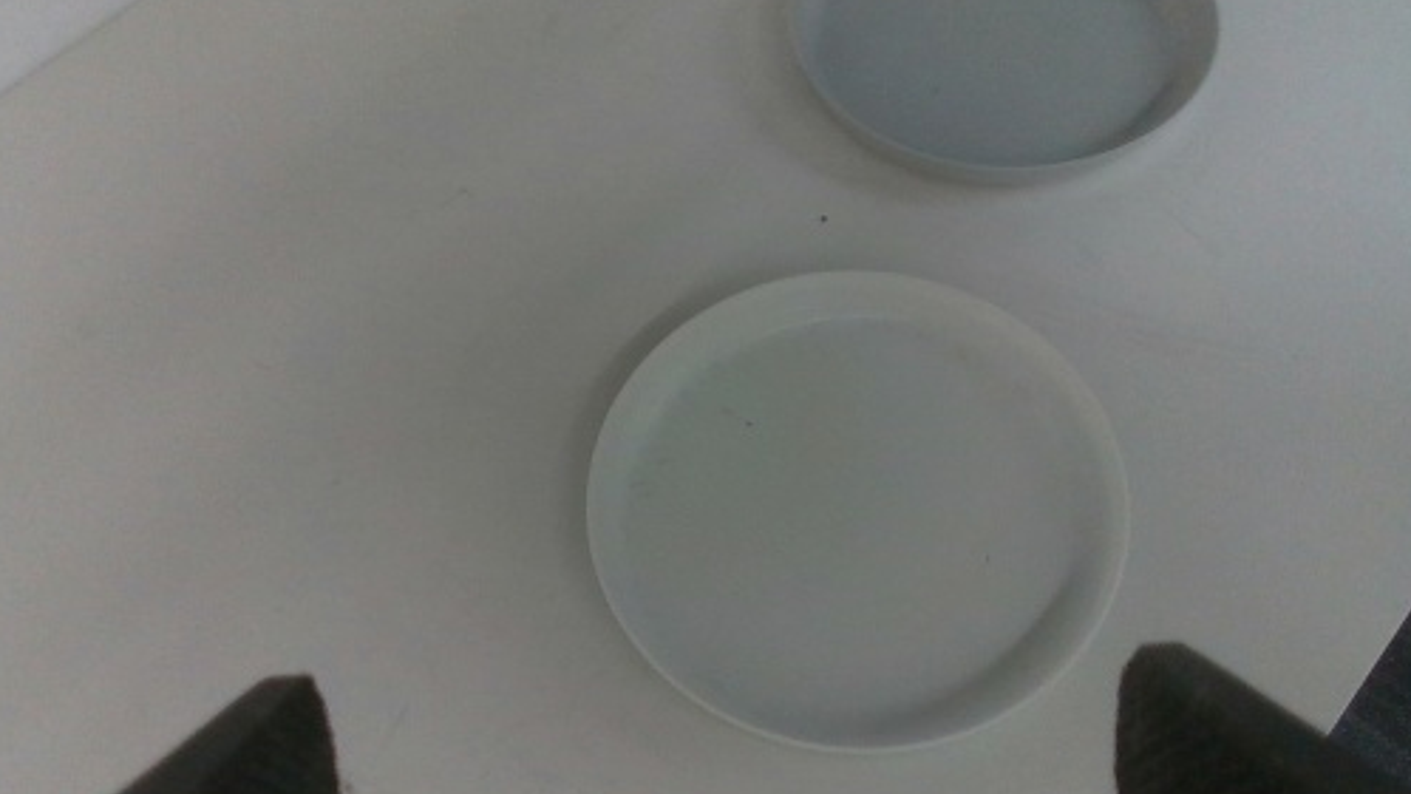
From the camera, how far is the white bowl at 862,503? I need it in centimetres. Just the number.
47.4

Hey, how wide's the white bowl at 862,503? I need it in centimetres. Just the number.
19.3

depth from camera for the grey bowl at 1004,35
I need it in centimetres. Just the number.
60.7

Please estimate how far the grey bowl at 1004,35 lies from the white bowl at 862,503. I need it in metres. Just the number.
0.264

